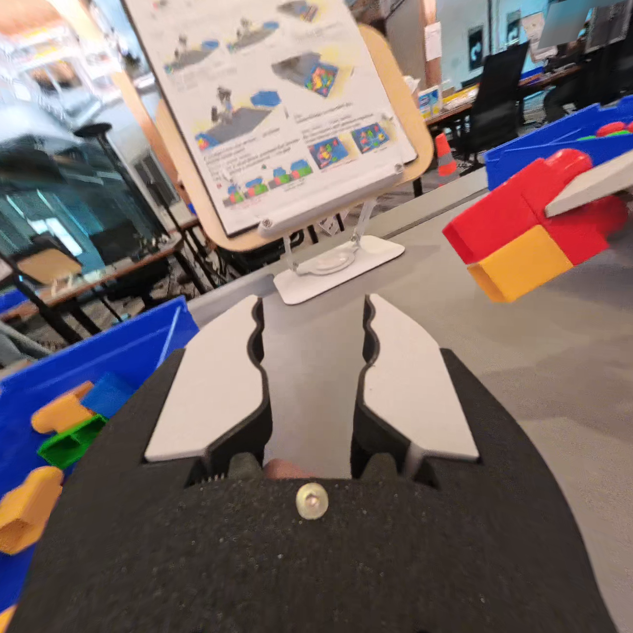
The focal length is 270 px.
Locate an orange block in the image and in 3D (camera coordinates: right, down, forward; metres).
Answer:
[517, 267], at (0.121, -0.030, 0.160)

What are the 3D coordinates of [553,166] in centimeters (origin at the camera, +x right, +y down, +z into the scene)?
(13.8, -8.7, 15.5)

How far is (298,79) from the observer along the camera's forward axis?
0.36m

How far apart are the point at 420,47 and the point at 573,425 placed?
6.88 m

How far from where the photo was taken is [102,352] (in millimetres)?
307

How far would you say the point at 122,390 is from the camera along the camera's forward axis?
302 mm

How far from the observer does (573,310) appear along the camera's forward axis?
0.760 feet

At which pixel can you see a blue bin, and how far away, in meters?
(113, 356), 0.309 meters

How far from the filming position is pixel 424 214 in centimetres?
57.0

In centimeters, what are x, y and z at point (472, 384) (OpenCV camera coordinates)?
(4.5, 2.0, 7.7)

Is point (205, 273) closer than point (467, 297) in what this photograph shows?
No

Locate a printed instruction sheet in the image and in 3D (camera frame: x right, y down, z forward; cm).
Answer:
(274, 102), at (-5.7, -28.8, 35.7)

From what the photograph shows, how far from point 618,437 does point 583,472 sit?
32mm

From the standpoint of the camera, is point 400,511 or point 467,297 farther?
point 467,297

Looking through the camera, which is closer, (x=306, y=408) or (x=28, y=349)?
(x=306, y=408)

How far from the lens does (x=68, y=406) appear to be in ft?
0.92

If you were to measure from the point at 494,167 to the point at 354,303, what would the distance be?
0.898 feet

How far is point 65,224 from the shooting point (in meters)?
4.97

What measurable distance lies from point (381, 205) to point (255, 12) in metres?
3.58

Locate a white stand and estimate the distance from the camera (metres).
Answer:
[339, 263], 0.474 metres

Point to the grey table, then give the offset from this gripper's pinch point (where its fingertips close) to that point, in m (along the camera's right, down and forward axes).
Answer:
[514,394], offset (0.142, 0.065, 0.047)

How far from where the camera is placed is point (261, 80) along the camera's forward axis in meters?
0.36
